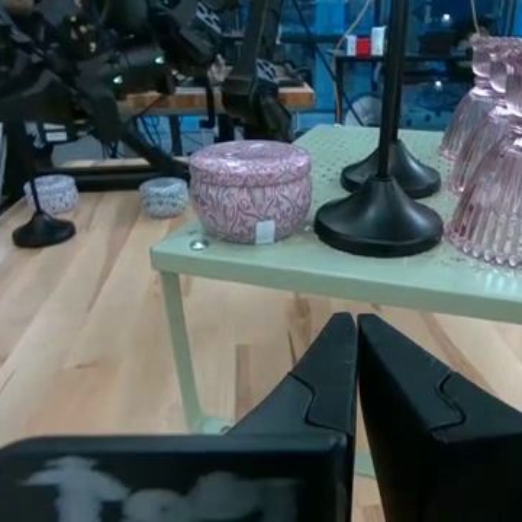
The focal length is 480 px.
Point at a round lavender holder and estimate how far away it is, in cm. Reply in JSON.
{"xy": [250, 174], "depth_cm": 21.6}
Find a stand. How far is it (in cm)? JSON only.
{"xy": [374, 224], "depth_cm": 22.9}
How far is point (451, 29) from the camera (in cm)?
421.5
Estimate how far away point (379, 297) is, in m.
0.209
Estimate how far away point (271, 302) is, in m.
0.444
